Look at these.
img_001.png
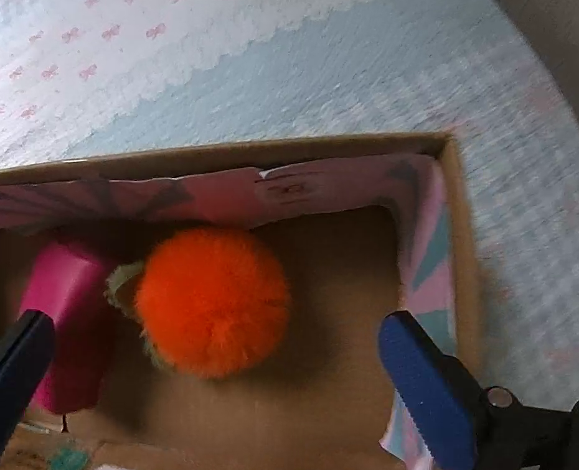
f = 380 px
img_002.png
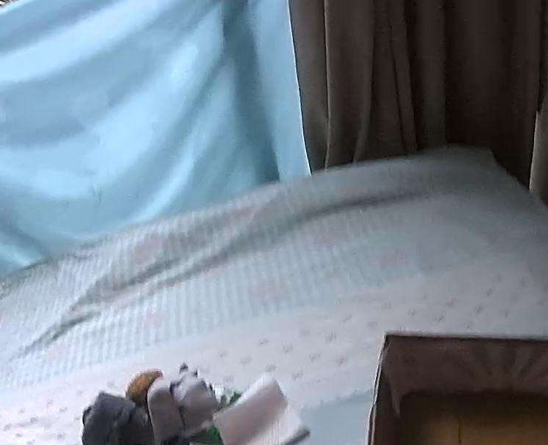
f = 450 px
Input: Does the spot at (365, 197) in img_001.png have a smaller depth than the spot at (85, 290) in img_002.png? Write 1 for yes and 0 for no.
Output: 1
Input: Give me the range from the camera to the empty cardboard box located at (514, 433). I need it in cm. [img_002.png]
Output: About 39.9 cm.
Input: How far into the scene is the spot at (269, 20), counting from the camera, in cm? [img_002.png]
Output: About 101.2 cm.
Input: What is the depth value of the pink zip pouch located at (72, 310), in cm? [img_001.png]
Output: About 17.3 cm.
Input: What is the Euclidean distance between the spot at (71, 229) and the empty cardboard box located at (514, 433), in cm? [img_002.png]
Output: About 114.5 cm.
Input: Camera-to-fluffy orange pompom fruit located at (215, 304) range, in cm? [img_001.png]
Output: About 15.8 cm.
